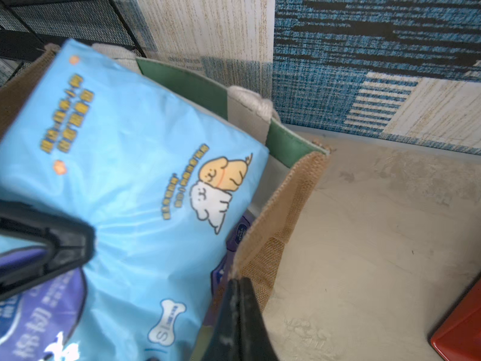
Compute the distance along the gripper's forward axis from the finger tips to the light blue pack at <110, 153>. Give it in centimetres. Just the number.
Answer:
2.2
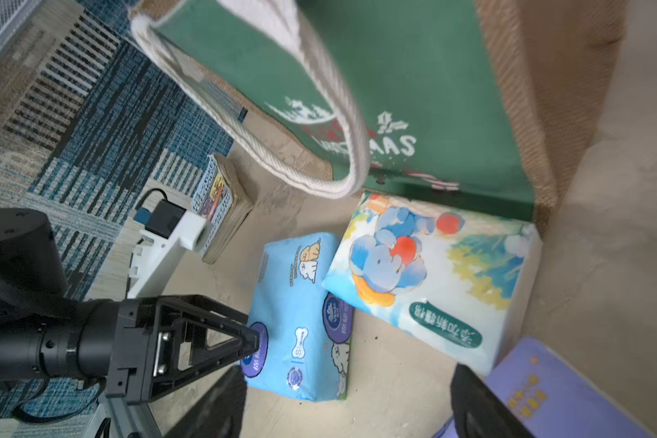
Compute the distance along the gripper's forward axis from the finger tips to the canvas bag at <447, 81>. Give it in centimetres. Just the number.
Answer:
7.8
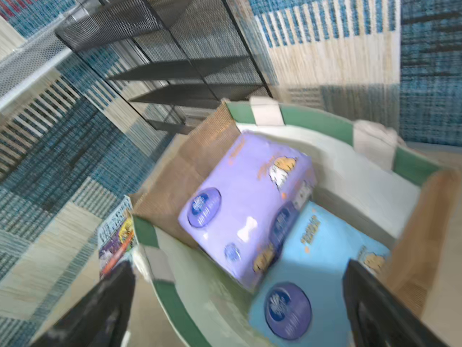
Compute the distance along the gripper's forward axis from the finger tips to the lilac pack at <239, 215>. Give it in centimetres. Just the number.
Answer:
13.0
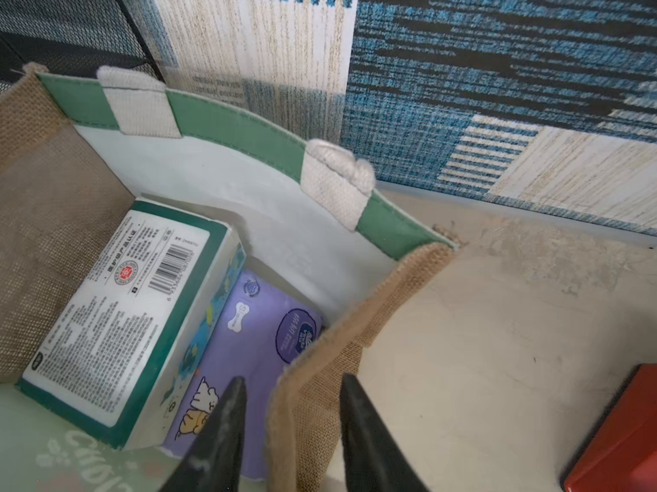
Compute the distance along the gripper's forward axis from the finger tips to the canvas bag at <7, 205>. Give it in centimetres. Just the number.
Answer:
9.8
